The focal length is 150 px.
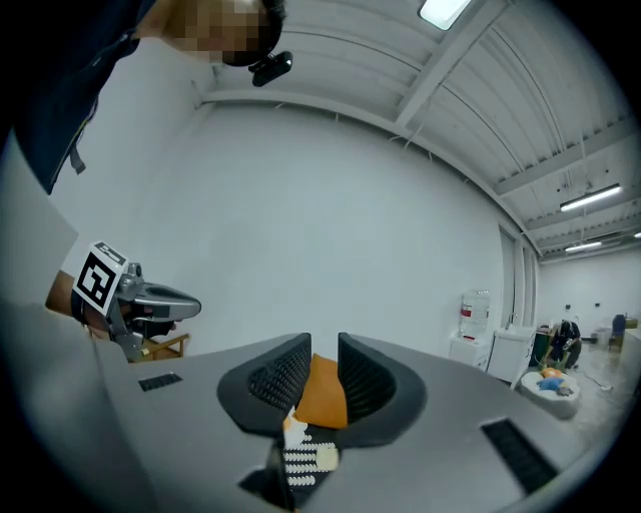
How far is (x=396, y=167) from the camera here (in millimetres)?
1318

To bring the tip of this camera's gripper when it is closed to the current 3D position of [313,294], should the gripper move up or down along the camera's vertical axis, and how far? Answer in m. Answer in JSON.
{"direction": "down", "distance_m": 0.193}

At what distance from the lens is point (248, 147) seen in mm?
1066

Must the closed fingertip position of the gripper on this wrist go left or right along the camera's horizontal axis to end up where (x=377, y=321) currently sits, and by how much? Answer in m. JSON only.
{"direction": "right", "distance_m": 0.400}

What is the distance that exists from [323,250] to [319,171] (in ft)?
2.185

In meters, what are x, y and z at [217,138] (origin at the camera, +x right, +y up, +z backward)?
(-0.975, 1.099, -1.027)

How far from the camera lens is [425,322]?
1075 mm

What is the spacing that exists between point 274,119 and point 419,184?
1615 millimetres

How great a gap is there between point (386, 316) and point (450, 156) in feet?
6.830

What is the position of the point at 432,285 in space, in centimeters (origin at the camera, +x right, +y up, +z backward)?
(95.8, -24.7, -114.9)

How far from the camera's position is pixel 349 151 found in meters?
1.244

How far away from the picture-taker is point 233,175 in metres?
1.006

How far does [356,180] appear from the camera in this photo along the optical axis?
119.1cm

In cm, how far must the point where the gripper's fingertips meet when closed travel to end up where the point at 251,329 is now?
97.9

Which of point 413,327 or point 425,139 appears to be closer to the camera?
point 413,327

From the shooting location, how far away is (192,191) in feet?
3.039

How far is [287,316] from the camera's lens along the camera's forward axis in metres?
0.927

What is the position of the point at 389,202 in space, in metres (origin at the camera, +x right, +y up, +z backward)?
(0.576, 0.469, -1.212)

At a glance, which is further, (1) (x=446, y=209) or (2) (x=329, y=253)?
(1) (x=446, y=209)

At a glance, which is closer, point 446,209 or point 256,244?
point 256,244

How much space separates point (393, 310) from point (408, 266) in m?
0.376

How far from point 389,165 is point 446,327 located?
1642mm

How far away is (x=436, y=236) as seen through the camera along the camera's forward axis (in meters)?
1.249

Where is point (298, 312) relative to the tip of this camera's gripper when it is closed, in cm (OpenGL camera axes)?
(-14.7, -30.6, -83.6)

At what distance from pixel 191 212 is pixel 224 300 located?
27.72 inches
